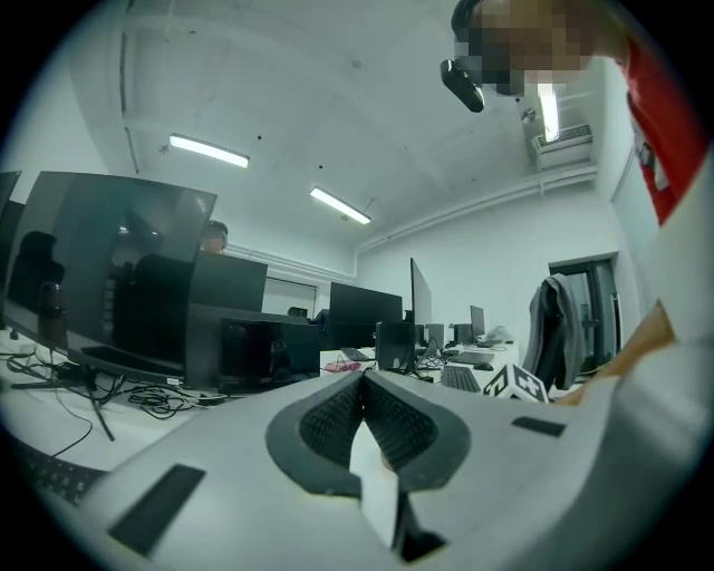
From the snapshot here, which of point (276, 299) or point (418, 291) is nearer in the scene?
point (418, 291)

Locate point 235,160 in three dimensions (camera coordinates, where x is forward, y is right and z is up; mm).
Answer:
(1576, -1561, 1610)

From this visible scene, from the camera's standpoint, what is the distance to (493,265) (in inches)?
84.04

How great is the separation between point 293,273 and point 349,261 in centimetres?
149.4

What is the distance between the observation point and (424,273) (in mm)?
2928

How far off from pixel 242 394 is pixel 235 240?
3347mm

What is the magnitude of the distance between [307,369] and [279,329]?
159mm

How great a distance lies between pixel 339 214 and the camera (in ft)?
11.57

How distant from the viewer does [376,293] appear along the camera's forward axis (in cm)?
110.8

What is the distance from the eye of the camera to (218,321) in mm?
370

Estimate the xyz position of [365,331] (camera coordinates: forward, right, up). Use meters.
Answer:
(1.005, 0.046, -0.285)

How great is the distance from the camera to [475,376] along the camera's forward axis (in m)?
0.67

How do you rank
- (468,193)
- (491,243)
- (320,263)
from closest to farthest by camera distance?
(491,243) → (468,193) → (320,263)

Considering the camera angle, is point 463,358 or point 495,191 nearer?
point 463,358

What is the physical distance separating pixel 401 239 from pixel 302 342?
330.0 cm

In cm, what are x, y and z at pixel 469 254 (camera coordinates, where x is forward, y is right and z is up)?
(242.1, 180.4, 49.6)

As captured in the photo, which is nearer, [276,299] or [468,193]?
[468,193]

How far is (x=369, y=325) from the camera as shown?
1037 millimetres

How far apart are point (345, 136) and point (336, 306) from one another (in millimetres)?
2401

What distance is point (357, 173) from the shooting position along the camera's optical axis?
98.93 inches

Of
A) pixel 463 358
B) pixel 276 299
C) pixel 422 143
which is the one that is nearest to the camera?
pixel 463 358

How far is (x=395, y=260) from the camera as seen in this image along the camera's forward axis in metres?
3.41

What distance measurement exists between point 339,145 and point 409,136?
3.290ft
